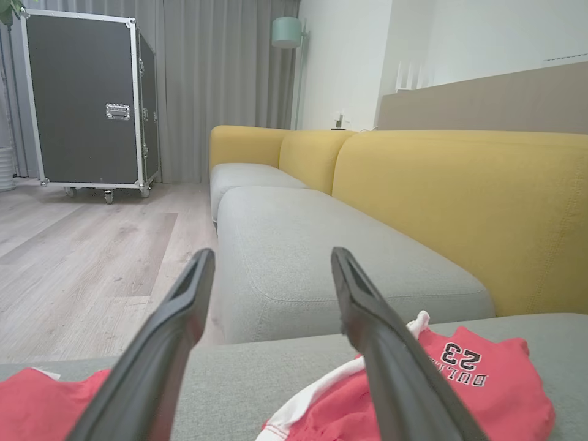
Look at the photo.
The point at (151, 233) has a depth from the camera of 1.72 m.
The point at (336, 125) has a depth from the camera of 2.32 m.
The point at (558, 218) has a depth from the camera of 0.63 m.
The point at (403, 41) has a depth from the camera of 1.75 m.
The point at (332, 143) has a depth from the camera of 1.68 m.
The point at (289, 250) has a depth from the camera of 0.70 m.
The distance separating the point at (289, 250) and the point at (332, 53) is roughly 2.25 m.
